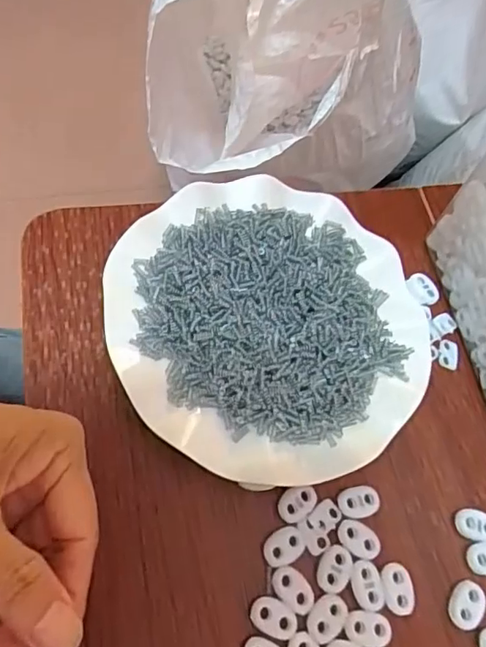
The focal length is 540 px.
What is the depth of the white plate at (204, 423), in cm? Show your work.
Endpoints: (104, 330), (429, 330)
Physical span ≈ 19.2 cm
Apparent span = 429 − 104 = 325 px
Depth = focal length × physical span ÷ apparent span = 540 × 19.2 ÷ 325 = 31.9 cm
